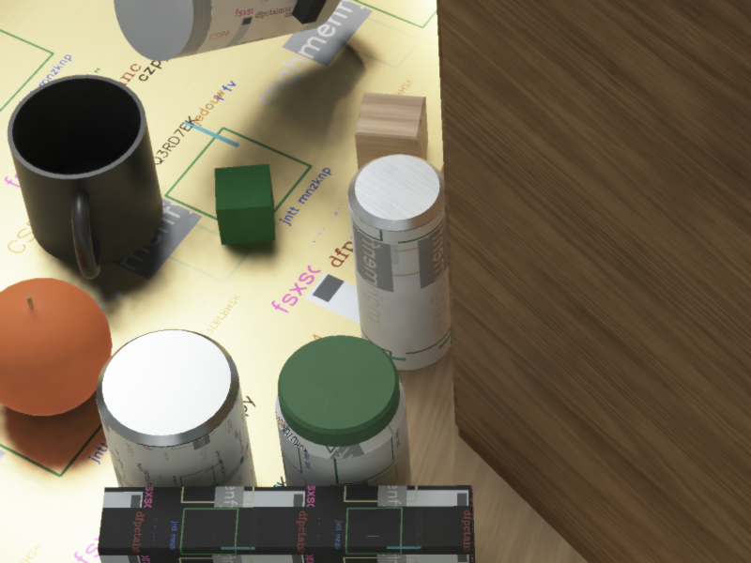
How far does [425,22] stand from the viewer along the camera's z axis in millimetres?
1502

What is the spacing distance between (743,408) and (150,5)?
50.1 centimetres

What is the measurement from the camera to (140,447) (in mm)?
1187

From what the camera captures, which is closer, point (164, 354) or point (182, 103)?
point (164, 354)

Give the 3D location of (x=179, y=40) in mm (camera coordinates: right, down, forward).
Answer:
(-113, -138, 1348)

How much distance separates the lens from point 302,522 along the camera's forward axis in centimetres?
117.7

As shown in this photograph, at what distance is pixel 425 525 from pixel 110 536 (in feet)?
0.520

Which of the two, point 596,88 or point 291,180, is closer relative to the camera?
point 596,88

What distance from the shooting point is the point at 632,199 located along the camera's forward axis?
989 mm

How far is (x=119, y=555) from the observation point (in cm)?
117.8

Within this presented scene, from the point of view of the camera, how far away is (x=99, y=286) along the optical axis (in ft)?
4.539

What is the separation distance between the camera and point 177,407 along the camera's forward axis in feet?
3.911

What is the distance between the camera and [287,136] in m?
1.449

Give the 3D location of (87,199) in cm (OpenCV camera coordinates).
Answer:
(-16.4, -4.7, 133.7)

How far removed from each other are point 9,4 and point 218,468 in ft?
1.479

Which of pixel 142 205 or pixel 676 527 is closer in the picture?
pixel 676 527

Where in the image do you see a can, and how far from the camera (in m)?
(402, 258), 1.247 m

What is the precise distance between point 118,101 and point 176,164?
70 millimetres
